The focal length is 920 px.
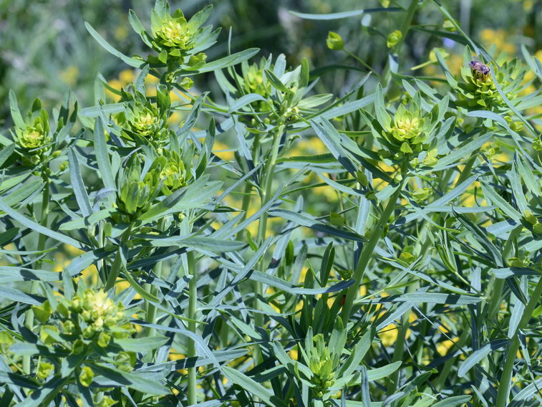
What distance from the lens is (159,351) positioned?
4.33 feet

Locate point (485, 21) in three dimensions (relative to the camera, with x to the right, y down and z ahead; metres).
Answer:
(1.11, -0.95, 4.68)

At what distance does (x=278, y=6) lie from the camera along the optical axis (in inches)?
181

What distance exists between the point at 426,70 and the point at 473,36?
46 centimetres

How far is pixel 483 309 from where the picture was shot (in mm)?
1291

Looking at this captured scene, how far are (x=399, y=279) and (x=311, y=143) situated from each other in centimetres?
274

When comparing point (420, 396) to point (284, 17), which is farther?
point (284, 17)

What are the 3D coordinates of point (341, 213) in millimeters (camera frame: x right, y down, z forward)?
(107, 16, 1374)

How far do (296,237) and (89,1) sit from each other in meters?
3.41

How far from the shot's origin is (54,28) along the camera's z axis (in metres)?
4.41

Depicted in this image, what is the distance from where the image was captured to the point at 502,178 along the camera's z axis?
49.8 inches

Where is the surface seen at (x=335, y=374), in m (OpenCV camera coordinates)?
(0.08, 0.21, 1.12)

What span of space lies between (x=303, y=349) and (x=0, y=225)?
2.52 feet

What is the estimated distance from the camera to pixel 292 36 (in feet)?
14.3

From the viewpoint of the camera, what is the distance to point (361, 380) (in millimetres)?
1072

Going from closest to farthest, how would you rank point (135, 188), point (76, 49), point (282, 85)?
point (135, 188), point (282, 85), point (76, 49)

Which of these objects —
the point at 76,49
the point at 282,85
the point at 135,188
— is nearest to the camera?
the point at 135,188

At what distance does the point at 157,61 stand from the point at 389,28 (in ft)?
10.1

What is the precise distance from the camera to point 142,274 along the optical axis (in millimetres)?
1210

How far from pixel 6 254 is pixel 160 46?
342mm

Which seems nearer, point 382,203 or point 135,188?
point 135,188

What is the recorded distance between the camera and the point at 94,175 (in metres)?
3.16

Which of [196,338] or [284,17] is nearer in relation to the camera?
[196,338]
